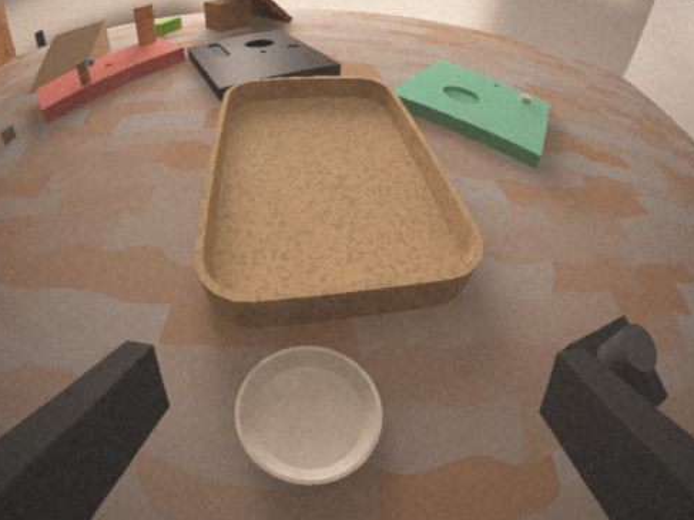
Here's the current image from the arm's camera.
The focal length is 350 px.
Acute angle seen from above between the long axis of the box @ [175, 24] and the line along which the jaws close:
67°
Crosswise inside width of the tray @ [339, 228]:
0.153 meters
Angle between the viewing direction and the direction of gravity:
38°
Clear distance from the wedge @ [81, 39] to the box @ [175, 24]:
0.093 meters
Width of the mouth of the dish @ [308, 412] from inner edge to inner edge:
0.061 meters
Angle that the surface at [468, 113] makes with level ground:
1°
